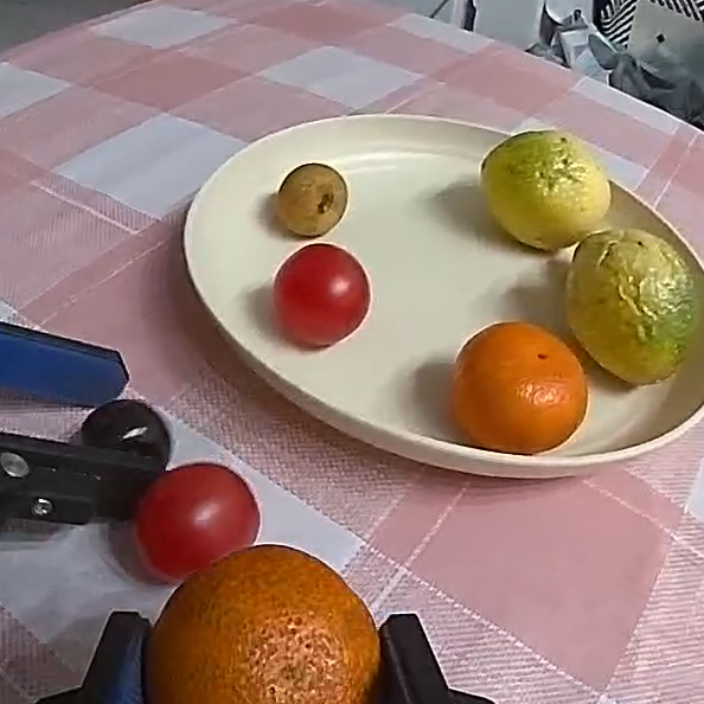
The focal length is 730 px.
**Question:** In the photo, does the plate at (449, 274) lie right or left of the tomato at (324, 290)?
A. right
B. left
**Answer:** A

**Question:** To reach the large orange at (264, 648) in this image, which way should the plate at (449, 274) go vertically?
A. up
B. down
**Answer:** B

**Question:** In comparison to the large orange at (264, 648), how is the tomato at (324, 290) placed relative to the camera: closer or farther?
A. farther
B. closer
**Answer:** A

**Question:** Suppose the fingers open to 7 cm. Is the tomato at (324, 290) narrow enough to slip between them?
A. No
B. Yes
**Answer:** B

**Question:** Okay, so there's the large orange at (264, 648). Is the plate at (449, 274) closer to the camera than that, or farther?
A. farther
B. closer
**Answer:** A

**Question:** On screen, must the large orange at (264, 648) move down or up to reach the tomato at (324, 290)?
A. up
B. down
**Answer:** A

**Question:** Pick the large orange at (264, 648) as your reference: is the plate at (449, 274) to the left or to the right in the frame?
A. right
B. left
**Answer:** A

